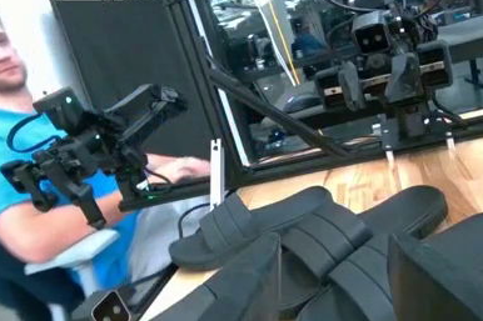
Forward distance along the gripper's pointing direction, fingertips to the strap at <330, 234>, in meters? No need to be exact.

0.27 m along the approach axis.

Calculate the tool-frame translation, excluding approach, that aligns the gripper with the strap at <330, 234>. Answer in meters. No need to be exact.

You'd move 0.02 m right and 0.14 m down.

